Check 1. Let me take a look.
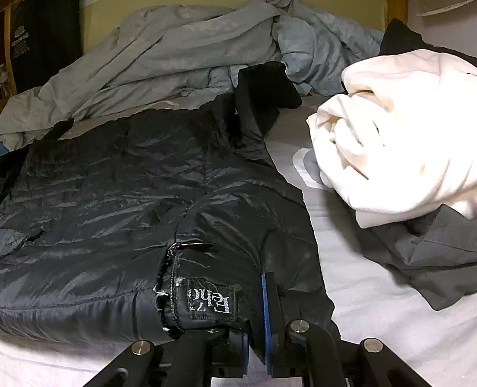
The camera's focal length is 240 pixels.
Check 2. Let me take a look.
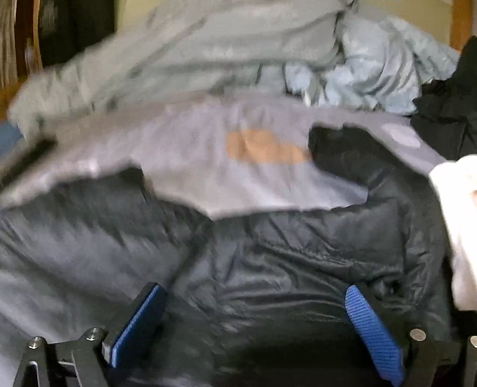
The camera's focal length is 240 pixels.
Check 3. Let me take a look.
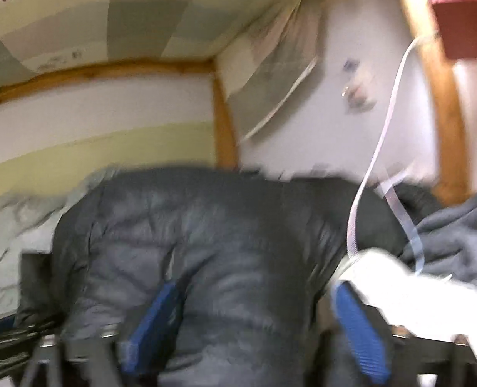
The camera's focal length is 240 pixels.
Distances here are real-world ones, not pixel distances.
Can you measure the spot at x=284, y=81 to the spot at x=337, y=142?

~254 millimeters

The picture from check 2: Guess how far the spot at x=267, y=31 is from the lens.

~449 millimeters

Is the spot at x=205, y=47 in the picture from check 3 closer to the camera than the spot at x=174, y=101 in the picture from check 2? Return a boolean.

False

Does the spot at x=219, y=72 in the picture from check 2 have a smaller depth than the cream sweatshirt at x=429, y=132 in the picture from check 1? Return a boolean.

False

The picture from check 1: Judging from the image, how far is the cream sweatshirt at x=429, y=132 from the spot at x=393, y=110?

~36 millimeters

